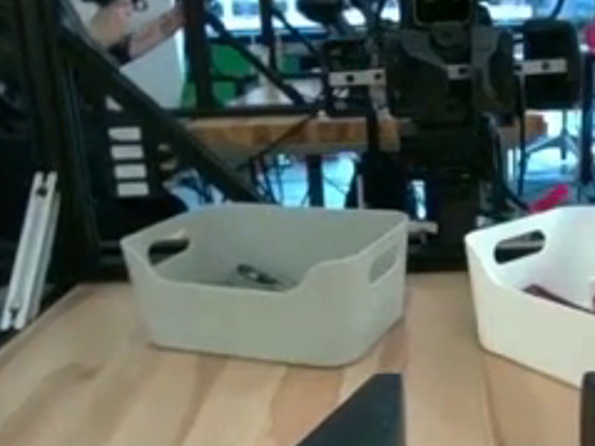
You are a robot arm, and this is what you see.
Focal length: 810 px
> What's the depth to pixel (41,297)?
77.0 cm
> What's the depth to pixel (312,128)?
176.7 cm
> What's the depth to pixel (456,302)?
66.8 cm
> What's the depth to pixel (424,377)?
54.3 cm
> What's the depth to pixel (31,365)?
62.9 cm
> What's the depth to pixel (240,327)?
58.5 cm
